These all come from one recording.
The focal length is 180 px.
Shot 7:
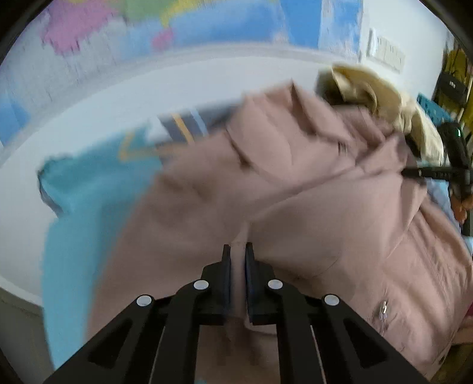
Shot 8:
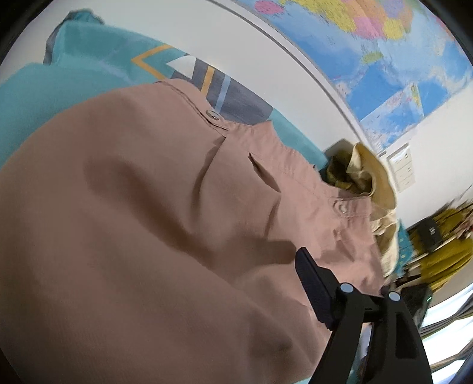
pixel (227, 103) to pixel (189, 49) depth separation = 2.5 in
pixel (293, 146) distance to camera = 13.1 in
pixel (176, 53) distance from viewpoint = 7.9 in
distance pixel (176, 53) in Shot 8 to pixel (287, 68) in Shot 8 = 6.7 in
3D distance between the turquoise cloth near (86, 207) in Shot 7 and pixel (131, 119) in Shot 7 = 6.4 in
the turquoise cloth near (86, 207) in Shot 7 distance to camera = 9.1 in
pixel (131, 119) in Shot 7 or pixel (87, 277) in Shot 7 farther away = pixel (131, 119) in Shot 7
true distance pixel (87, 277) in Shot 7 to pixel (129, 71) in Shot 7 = 11.0 in
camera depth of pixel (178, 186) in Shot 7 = 8.0 in
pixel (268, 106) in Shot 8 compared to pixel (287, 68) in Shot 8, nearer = pixel (287, 68) in Shot 8
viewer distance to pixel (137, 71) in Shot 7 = 7.1 in
